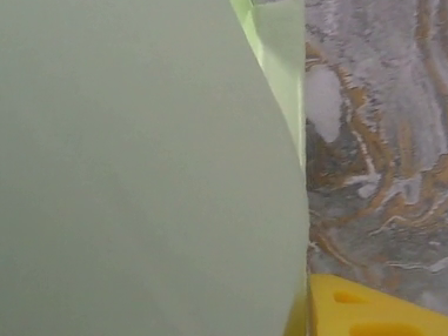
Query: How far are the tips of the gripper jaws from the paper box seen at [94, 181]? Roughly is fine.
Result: About 0.05 m from the paper box seen at [94, 181].
